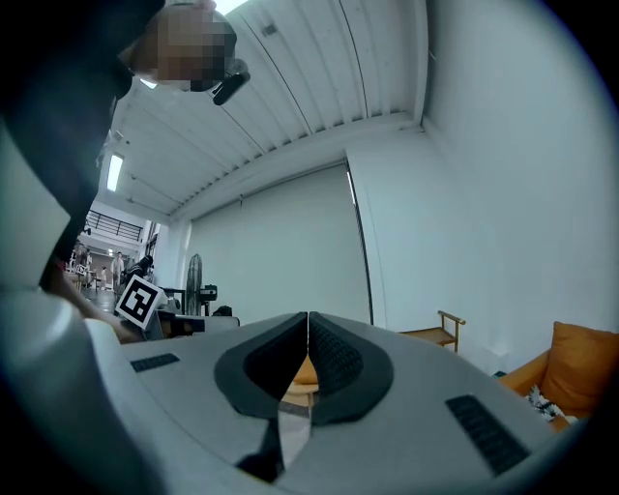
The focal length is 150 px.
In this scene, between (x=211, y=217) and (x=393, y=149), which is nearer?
(x=393, y=149)

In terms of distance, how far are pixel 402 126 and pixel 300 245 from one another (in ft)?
6.155

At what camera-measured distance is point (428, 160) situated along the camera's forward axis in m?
1.148

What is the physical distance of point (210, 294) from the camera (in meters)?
1.144

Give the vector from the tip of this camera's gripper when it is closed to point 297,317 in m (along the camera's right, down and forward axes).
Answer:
(-0.002, 0.000, -0.009)

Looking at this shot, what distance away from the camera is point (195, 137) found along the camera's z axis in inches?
54.08

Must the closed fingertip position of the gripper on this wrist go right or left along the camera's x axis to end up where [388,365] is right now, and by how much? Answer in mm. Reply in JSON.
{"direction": "right", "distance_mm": 38}

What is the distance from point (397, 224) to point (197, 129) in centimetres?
250.7

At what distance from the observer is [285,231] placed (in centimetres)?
168.2

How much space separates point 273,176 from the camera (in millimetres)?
1890

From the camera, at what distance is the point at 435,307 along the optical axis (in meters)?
0.885

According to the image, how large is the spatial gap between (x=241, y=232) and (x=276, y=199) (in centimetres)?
67.1

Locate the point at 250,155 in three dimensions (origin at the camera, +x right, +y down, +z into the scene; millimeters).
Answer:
(-862, -1254, 1822)

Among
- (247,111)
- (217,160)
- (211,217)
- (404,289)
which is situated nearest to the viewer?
(404,289)

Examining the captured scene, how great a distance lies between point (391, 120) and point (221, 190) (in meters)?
2.523

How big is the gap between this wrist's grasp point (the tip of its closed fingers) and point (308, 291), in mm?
1392

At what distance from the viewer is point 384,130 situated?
136.3 cm

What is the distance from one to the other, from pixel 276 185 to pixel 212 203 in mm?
1267

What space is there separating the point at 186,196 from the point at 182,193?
0.097m

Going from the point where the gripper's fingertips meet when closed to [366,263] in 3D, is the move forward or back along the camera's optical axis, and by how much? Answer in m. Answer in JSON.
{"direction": "forward", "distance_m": 1.188}

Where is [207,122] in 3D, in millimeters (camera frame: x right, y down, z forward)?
(-1241, -1457, 1244)

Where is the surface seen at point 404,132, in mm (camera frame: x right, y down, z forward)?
(1114, -1306, 1316)

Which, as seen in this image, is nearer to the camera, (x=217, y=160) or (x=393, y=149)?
(x=393, y=149)

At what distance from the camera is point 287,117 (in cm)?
140.8

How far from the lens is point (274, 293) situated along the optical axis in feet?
5.076

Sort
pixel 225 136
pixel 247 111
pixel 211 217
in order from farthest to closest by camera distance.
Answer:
pixel 211 217
pixel 225 136
pixel 247 111

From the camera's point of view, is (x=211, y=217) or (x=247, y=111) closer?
(x=247, y=111)
